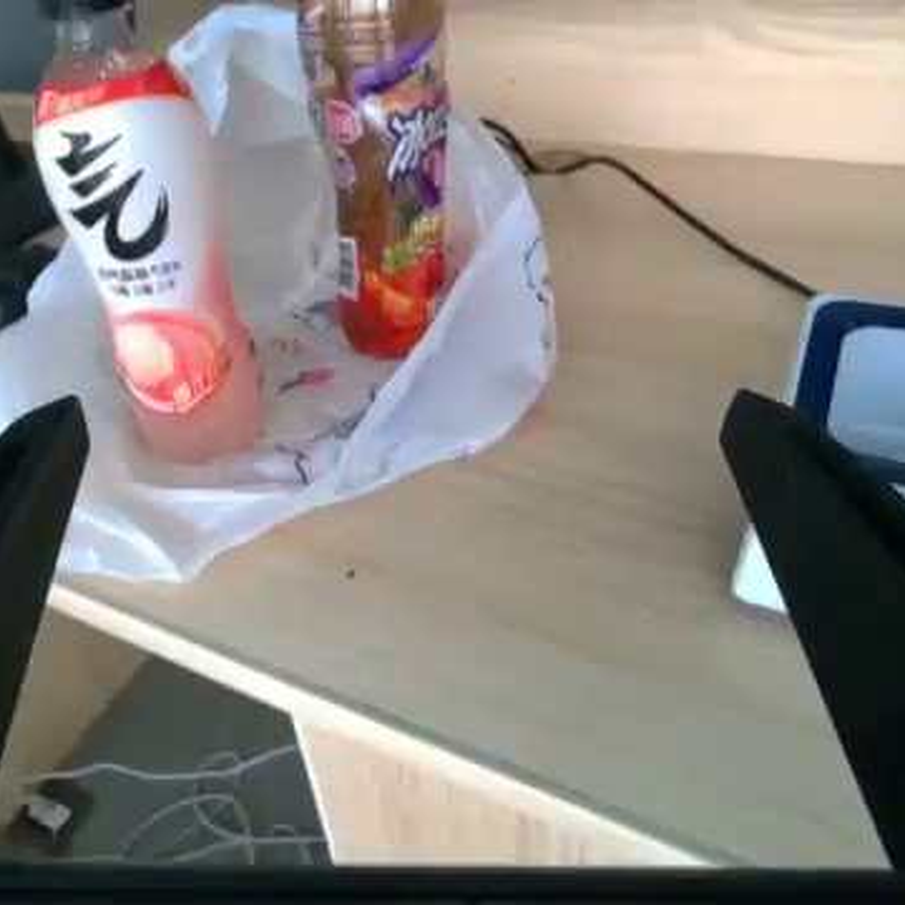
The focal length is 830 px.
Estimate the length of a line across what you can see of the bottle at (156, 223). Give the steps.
Real size ≈ 5.6 cm
Edges: (73, 242), (218, 210)
Size in the image = √((218 − 73)² + (242 − 210)²) = 148 px
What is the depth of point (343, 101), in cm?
35.3
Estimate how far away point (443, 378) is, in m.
0.370
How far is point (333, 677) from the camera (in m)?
0.301
